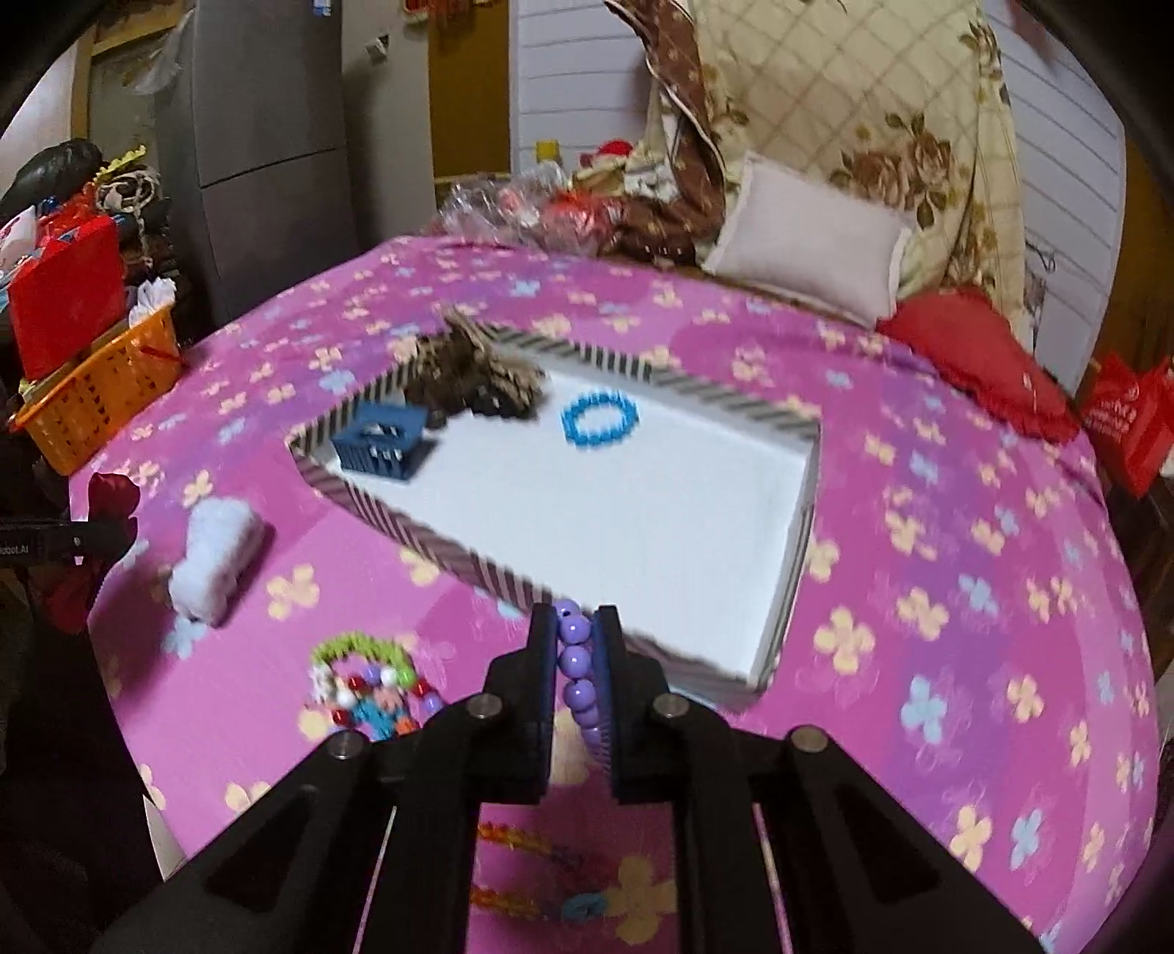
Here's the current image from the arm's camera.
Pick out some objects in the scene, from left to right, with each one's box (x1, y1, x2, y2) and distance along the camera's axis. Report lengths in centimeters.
- white striped tray: [288, 326, 820, 707], 17.5 cm
- colorful beaded bracelet: [310, 632, 445, 740], 18.7 cm
- blue beaded bracelet: [562, 391, 639, 448], 35.1 cm
- white pillow: [703, 153, 911, 328], 72.2 cm

